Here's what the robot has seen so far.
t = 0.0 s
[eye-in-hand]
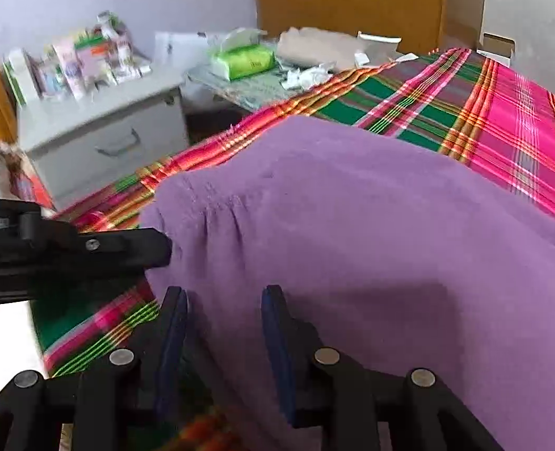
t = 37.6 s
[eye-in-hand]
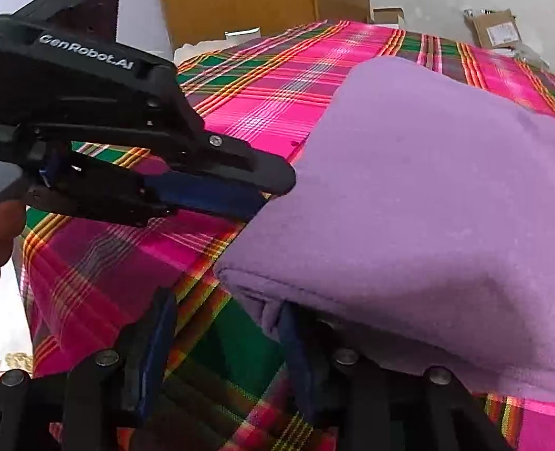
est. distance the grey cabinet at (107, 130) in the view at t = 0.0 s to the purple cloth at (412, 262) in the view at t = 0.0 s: 67.9 cm
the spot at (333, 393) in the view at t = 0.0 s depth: 6.9 cm
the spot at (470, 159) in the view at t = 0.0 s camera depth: 23.6 cm
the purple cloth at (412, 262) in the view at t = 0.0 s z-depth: 15.0 cm
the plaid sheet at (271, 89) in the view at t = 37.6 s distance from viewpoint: 33.6 cm
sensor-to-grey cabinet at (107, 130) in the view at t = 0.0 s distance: 61.6 cm
